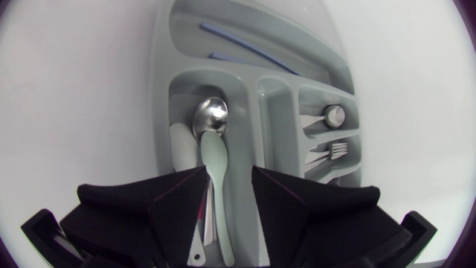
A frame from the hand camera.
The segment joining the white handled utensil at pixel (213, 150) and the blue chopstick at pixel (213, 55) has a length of 3.6 inches.
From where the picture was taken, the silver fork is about 10.7 inches away.
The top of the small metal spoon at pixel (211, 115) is 0.9 inches above the work surface.
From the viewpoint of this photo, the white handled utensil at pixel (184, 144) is 4.9 inches away.
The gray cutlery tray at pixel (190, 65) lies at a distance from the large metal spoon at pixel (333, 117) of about 10.6 inches.
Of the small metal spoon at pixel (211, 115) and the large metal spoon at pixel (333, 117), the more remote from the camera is the large metal spoon.
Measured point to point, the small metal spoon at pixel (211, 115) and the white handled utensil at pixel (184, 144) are 1.2 inches apart.
